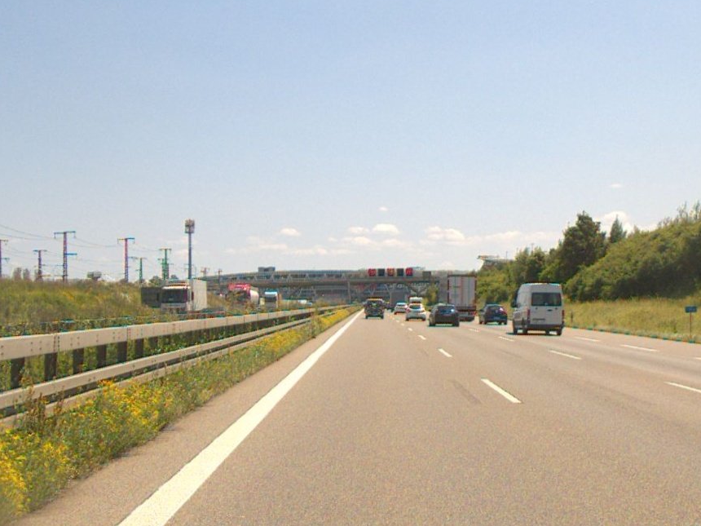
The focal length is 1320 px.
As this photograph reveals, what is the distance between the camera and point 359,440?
14716 millimetres

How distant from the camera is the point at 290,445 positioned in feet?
47.0

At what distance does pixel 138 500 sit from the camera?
33.7ft

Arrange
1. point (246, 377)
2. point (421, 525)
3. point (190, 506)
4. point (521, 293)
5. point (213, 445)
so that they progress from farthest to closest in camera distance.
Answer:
point (521, 293)
point (246, 377)
point (213, 445)
point (190, 506)
point (421, 525)

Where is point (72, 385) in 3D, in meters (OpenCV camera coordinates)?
(-2.75, 1.16, 13.15)

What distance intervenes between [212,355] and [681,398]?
823cm

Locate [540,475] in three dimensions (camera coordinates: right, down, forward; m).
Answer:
(1.73, 1.84, 11.92)

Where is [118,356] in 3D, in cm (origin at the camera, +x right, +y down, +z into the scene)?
(-305, 119, 1748)

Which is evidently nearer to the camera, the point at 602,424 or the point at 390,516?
the point at 390,516

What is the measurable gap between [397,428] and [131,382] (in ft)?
11.3

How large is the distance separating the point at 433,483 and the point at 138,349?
9043 millimetres

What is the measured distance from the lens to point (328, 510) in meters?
9.94

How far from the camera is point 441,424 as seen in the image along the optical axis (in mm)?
16813

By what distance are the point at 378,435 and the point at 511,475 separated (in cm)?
356

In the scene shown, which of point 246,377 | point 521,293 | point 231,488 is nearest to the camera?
point 231,488

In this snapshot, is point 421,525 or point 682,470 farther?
point 682,470

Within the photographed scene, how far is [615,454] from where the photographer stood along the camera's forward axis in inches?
531

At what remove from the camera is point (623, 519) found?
31.0 ft

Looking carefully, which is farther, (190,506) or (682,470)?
(682,470)

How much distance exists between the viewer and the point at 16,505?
28.0 feet

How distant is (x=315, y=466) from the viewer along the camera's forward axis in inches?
490

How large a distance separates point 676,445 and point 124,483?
21.1ft

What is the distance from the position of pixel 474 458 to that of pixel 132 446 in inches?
136
